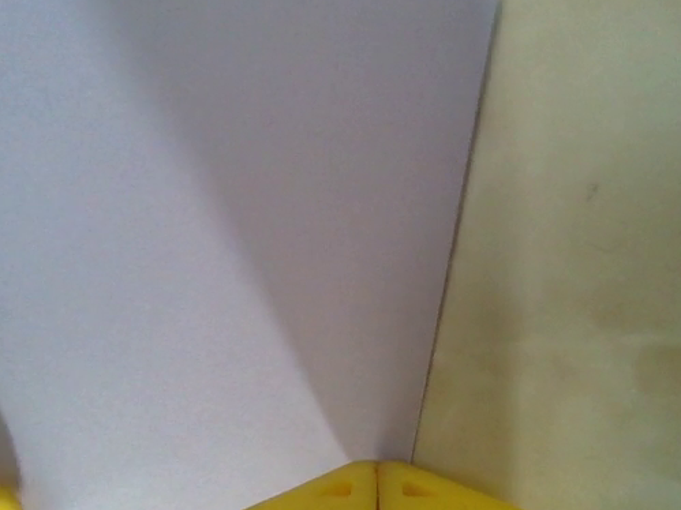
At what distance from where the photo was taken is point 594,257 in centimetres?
6.5

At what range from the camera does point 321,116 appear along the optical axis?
0.09 meters

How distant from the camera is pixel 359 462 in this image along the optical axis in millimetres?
86

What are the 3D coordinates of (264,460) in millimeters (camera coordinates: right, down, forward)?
(-15, 40, 102)

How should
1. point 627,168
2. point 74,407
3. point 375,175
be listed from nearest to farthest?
point 627,168
point 375,175
point 74,407

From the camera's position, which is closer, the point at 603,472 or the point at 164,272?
the point at 603,472

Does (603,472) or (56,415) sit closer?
(603,472)

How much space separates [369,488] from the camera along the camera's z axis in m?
0.08

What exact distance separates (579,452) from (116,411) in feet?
0.29

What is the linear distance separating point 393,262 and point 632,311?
0.03 metres

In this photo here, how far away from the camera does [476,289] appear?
0.08 m

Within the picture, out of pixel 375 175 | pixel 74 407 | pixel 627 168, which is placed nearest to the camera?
pixel 627 168

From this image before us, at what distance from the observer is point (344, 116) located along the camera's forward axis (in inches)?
3.31

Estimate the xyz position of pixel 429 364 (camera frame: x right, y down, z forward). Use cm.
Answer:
(1.4, 1.7, 8.3)

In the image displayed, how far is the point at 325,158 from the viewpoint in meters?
0.09

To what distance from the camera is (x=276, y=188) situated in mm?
93

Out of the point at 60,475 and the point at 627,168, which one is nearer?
the point at 627,168

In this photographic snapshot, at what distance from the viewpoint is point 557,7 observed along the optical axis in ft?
0.21

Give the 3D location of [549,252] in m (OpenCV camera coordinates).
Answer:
(0.027, 0.000, 0.068)

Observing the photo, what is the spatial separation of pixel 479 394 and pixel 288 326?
36 millimetres

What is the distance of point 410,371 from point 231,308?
0.117 feet

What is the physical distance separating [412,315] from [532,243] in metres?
0.02
